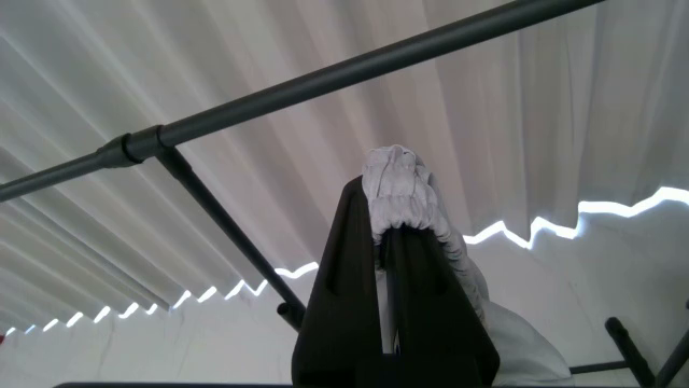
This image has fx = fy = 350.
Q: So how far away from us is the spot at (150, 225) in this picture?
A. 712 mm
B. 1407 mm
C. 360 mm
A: B
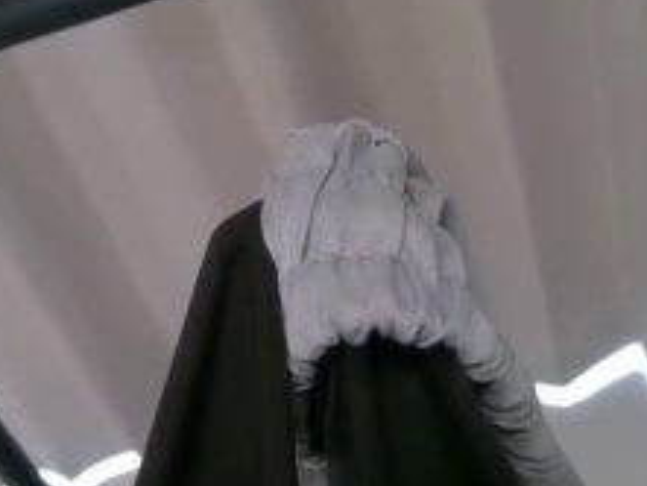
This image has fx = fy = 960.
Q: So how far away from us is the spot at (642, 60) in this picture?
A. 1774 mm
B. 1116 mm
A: B
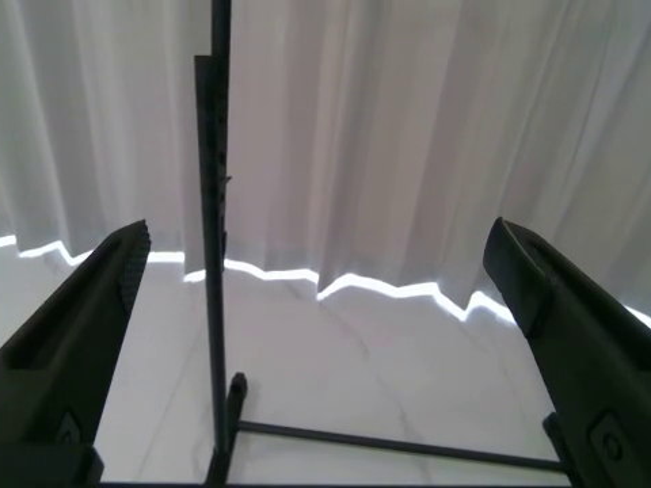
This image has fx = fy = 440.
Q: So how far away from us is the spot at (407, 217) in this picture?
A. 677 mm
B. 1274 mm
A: B
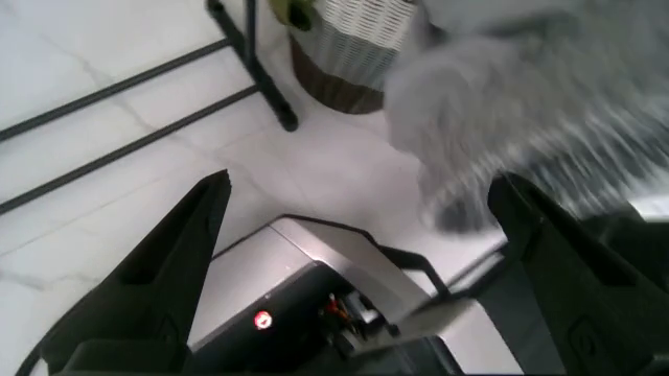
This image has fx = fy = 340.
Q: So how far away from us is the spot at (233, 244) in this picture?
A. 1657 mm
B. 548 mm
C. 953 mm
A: B
